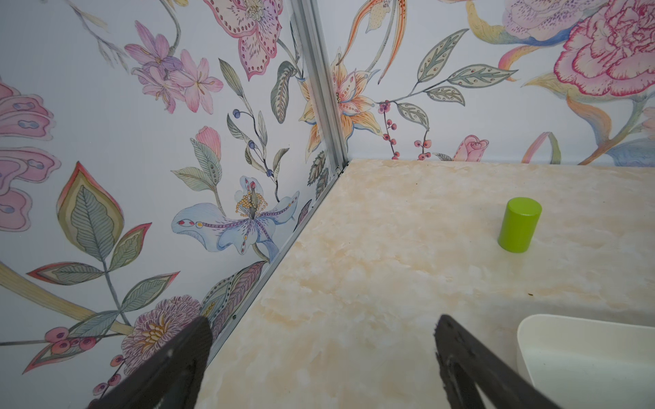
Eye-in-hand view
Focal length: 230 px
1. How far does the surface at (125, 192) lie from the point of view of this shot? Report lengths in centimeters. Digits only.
23
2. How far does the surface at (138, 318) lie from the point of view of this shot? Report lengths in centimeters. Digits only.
25
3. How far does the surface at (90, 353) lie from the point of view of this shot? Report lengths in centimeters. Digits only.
22
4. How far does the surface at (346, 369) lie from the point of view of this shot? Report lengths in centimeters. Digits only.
23
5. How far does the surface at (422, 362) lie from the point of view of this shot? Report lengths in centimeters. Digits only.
21
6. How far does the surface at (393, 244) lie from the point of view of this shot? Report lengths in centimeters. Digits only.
32
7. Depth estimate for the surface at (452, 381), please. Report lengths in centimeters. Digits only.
8
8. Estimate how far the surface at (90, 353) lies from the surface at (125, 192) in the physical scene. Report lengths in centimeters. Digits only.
15
